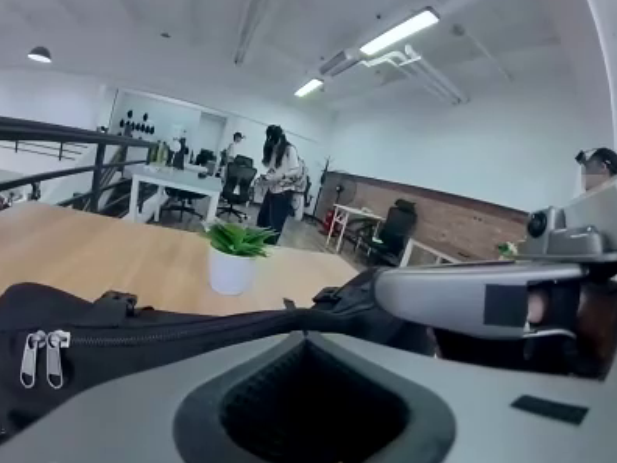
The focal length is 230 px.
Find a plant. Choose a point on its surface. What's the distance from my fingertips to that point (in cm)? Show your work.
Where the fingertips would meet: at (315, 327), depth ≈ 11.0 cm
Plant: at (239, 240), depth ≈ 45.4 cm
Ahead = object depth - fingertip depth = 45.4 - 11.0 = 34.4 cm
Right of the fingertips ≈ -12.7 cm
Down from the fingertips ≈ -1.2 cm
Total distance = √(ahead² + right² + down²) = √(34.4² + (-12.7)² + (-1.2)²) = 36.7 cm
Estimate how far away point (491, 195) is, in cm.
233.3
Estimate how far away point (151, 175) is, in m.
1.878
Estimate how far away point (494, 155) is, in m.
2.323
